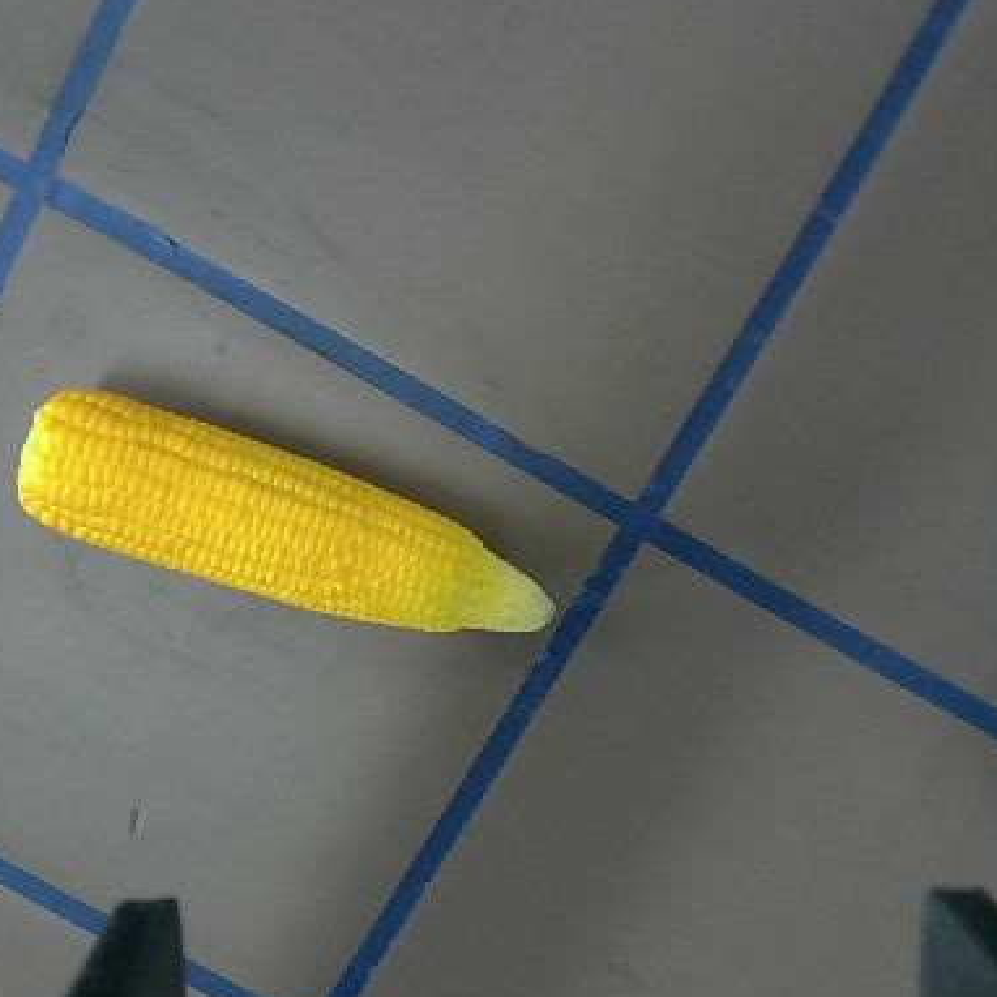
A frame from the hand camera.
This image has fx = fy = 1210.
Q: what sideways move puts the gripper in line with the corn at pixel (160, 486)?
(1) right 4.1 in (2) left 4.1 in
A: 2
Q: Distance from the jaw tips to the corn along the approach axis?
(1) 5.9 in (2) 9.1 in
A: 2
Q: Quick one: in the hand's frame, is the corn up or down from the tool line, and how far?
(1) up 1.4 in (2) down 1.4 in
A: 1
